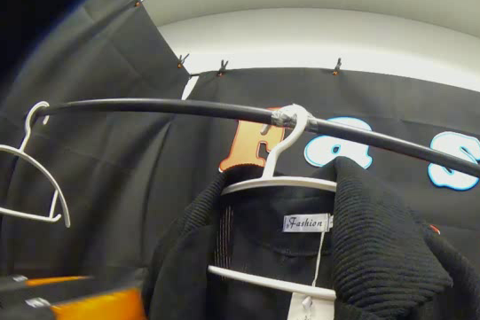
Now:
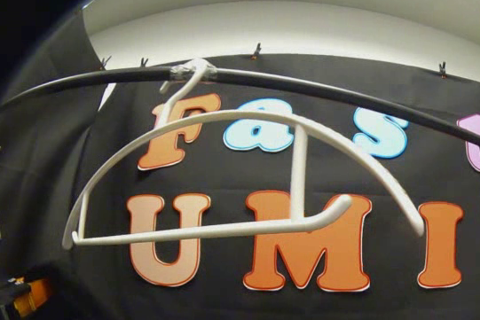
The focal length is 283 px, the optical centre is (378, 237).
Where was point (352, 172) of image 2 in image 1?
[423, 203]
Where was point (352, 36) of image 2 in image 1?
[431, 55]
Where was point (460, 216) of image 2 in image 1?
out of view
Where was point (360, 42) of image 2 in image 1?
[439, 63]
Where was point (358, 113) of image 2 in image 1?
[435, 141]
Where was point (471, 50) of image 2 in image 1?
out of view
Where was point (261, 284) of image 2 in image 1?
hidden
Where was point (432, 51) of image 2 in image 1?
out of view
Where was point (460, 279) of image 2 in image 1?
out of view
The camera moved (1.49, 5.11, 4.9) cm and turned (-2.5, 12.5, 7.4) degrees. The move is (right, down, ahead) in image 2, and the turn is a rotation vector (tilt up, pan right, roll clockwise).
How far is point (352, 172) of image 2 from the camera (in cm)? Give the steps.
In image 1: (423, 203)
Lens distortion: too large to triangulate
Depth by eye ~ 89.1 cm
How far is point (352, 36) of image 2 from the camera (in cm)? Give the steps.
In image 1: (431, 55)
Lens distortion: too large to triangulate
Depth by eye ~ 150.6 cm
